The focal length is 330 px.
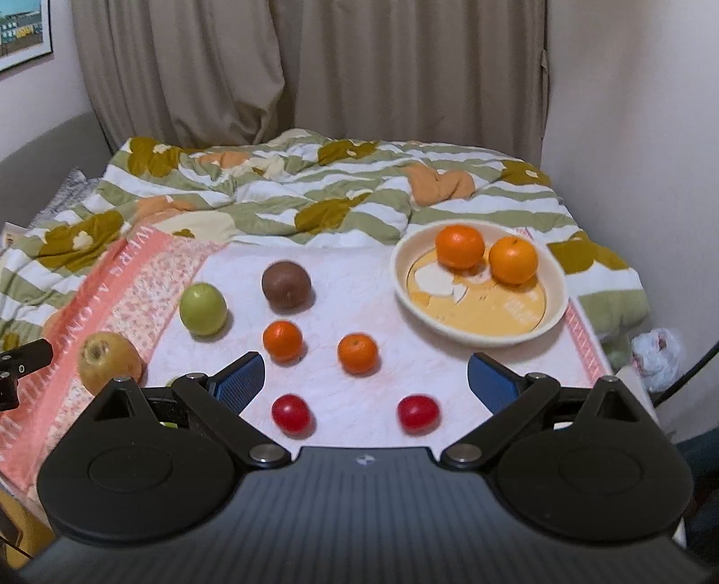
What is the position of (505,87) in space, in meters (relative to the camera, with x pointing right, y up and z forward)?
(0.611, 0.820, 1.193)

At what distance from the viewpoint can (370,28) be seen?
1.085 meters

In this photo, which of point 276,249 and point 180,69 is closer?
point 276,249

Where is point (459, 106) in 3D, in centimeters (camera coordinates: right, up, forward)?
(41.8, 74.0, 128.9)

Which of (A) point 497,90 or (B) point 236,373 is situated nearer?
(B) point 236,373

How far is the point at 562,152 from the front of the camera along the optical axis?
41.68 inches

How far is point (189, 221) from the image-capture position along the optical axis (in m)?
0.807

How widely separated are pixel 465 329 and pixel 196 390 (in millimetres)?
281

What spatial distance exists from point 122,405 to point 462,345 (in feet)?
0.954

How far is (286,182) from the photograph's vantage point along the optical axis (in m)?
1.040

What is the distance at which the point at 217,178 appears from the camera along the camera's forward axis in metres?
1.015

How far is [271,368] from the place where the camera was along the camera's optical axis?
298 millimetres

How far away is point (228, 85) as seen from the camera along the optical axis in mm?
1143

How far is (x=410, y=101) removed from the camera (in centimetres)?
128.1

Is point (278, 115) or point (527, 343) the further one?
point (278, 115)

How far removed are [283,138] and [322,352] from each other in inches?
47.67

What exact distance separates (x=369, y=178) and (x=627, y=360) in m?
0.864

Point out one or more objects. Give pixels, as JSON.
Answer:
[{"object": "cream plate", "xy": [555, 322]}, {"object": "white plastic bag", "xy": [655, 355]}]
